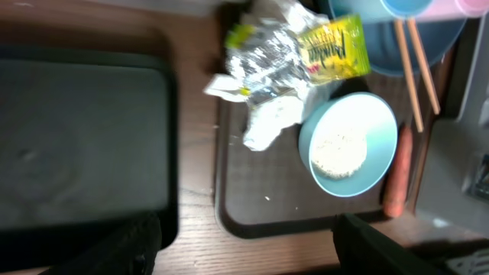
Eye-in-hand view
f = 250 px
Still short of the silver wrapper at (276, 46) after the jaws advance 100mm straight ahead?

Yes.

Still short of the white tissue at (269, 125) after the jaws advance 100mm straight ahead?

Yes.

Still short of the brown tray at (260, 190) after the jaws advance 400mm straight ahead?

No.

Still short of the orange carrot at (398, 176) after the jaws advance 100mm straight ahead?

Yes.

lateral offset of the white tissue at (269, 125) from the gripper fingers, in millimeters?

Seen from the wrist camera, the white tissue at (269, 125) is offset from the fingertips by 25mm right.

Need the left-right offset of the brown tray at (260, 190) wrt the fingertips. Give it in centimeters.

The off-center distance of the brown tray at (260, 190) from the gripper centerline is 1.7cm right.

